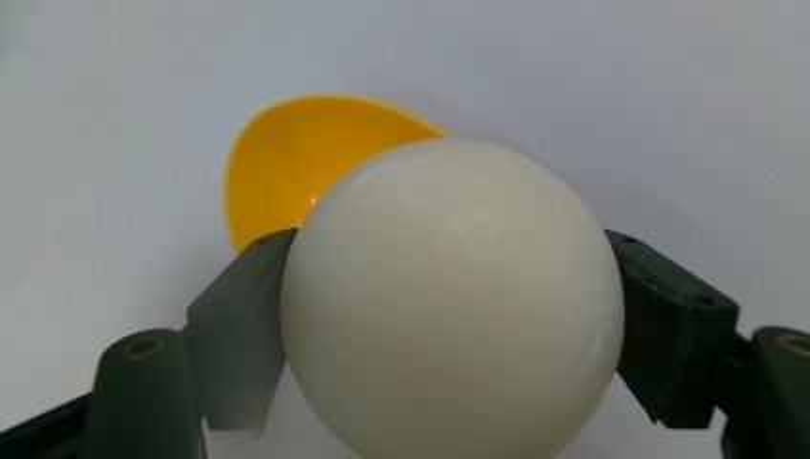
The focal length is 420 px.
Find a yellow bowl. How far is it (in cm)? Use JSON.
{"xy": [316, 134], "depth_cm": 14.5}
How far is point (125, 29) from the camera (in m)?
0.231
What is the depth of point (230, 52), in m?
0.218
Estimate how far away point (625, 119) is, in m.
0.184
